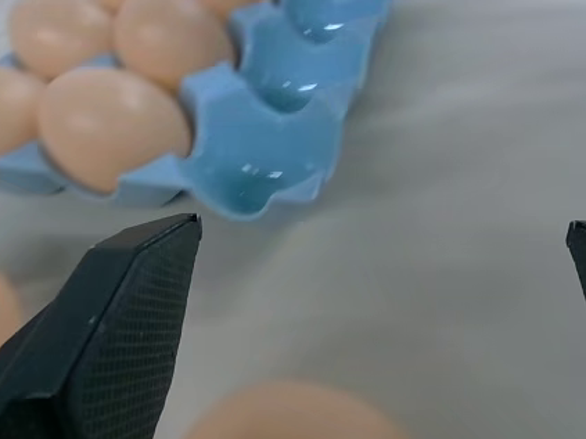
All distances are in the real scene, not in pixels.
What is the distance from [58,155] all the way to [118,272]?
0.112 meters

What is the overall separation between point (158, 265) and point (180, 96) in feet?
0.386

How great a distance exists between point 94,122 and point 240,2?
0.093m

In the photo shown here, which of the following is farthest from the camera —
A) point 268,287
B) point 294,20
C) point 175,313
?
point 294,20

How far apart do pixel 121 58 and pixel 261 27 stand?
0.053m

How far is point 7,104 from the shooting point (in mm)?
179

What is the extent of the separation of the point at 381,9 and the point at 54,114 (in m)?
0.141

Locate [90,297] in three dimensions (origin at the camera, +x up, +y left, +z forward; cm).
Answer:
(-0.9, 2.4, 6.9)

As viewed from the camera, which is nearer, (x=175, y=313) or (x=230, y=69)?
(x=175, y=313)

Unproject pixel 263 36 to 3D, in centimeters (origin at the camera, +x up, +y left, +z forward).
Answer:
(7.1, 1.1, 21.2)

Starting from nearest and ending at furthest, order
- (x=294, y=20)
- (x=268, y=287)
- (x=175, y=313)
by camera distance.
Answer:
1. (x=175, y=313)
2. (x=268, y=287)
3. (x=294, y=20)

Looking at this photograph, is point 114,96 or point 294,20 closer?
point 114,96

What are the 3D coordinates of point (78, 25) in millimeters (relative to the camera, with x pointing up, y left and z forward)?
(74, 81, 212)

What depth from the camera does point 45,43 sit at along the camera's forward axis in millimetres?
210

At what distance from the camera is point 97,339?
0.064 m

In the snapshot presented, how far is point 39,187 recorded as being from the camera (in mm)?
190

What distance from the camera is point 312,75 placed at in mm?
211

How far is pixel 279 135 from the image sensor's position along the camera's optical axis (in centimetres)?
18.2

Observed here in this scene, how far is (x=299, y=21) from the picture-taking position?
0.237 m

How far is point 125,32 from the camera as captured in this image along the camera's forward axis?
0.200 m

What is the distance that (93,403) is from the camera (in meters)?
0.064

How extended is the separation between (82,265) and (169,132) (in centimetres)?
10.0
